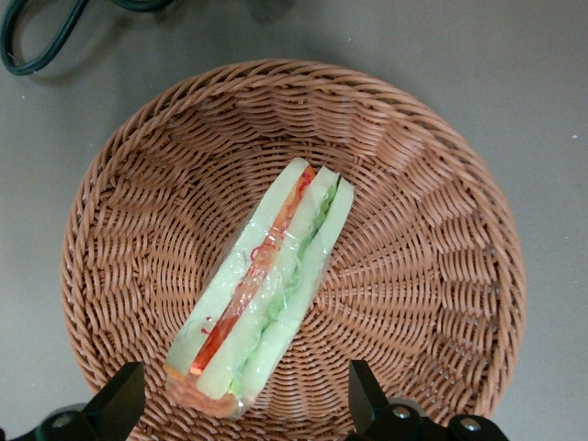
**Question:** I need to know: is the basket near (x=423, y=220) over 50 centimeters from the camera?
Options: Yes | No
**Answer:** No

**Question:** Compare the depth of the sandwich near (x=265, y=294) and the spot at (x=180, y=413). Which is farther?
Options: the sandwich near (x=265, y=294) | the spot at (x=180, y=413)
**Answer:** the spot at (x=180, y=413)

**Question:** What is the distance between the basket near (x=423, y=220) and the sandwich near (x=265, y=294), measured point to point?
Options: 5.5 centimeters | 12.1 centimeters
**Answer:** 12.1 centimeters

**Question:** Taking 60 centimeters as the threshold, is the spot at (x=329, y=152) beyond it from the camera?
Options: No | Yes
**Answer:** No

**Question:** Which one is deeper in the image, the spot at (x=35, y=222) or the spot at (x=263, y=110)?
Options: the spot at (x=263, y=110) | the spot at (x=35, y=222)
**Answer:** the spot at (x=35, y=222)

